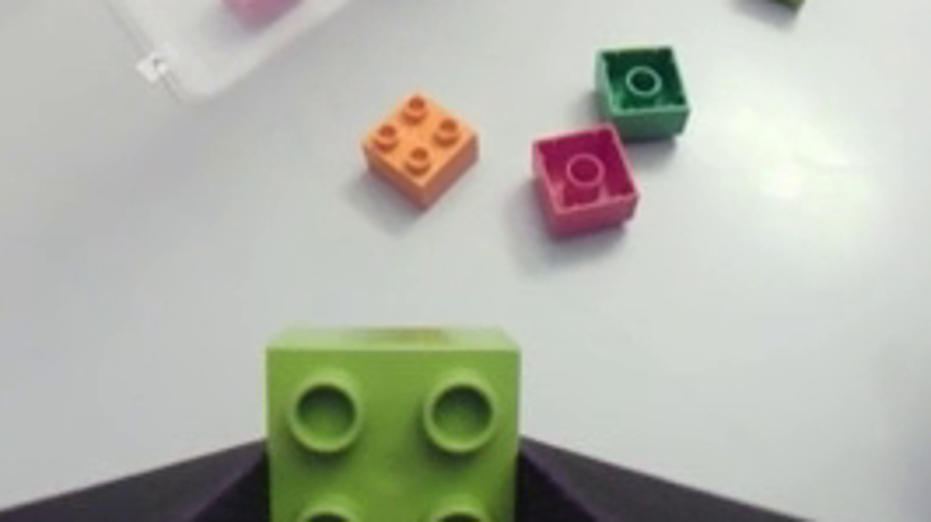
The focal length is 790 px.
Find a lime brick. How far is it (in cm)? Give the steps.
Position in the image: (393, 453)
Edge pixels: (267, 453), (516, 453)
Span in pixels = 516 - 267 = 249 px
Physical span ≈ 3.1 cm
Depth = focal length × physical span / span in pixels = 790 × 3.1 / 249 = 9.8 cm
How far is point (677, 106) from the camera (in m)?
0.283
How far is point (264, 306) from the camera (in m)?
0.296
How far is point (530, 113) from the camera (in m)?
0.316
